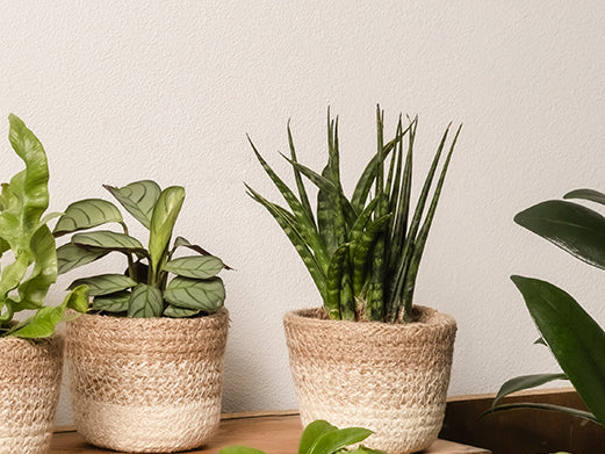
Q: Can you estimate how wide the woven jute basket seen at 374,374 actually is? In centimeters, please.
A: 14
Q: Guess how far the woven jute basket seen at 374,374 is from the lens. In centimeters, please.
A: 151
